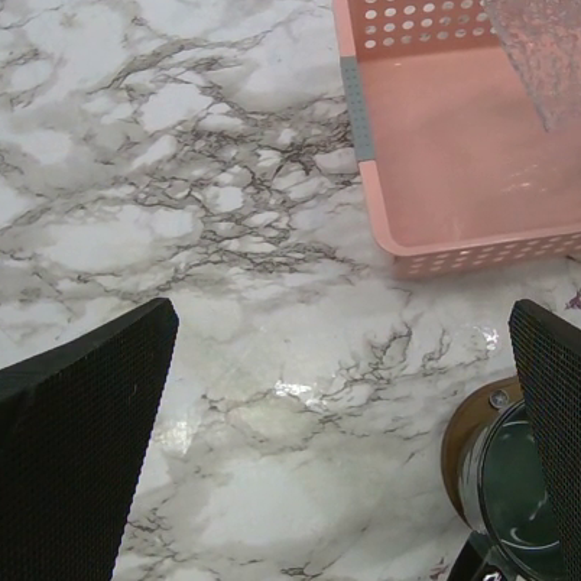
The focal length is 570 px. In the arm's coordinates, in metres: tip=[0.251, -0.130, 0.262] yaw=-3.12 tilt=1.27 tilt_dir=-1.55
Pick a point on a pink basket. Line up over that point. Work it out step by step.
Pink basket: at (473, 190)
Going straight down, the gripper lands at: (348, 413)
Error right in the image ≈ 0.094 m
Error up in the image ≈ 0.164 m
Image right, in the arm's axes = (cos(yaw), sin(yaw)) = (cos(-3.12), sin(-3.12)) = (-1.000, -0.022)
Image up, in the arm's axes = (-sin(yaw), cos(yaw)) = (0.022, -1.000)
Move = error right × image right + error up × image up = 0.094 × (-1.000, -0.022) + 0.164 × (0.022, -1.000) = (-0.090, -0.166) m
Target = tip + move = (0.251, -0.130) + (-0.090, -0.166) = (0.161, -0.296) m
Distance to move = √((-0.090)² + (-0.166)²) = 0.189 m
Lined up before the move (within 0.02 m)? 0.189 ≥ 0.02, so no
